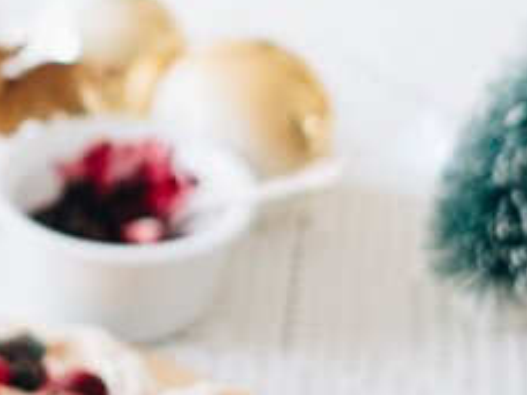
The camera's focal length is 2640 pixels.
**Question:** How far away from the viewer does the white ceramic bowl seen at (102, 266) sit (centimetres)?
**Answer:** 97cm

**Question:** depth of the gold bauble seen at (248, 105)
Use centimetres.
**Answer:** 101cm

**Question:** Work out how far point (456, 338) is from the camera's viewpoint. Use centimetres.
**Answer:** 100cm

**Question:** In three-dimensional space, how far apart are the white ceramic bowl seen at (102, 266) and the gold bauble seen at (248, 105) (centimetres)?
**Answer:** 10cm

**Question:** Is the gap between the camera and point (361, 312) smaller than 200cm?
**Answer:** yep

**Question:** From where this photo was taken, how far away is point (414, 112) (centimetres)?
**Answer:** 111cm

